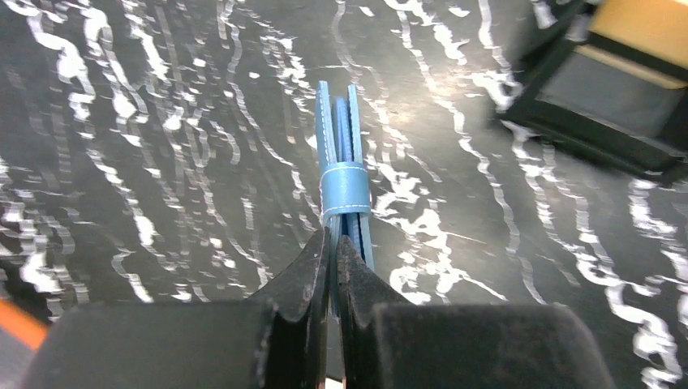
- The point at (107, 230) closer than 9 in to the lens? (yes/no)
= no
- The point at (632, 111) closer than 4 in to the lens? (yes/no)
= no
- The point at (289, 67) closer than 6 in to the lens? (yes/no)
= no
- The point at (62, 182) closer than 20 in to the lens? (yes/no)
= yes
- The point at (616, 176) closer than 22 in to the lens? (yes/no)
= yes
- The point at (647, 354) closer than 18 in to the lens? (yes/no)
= yes
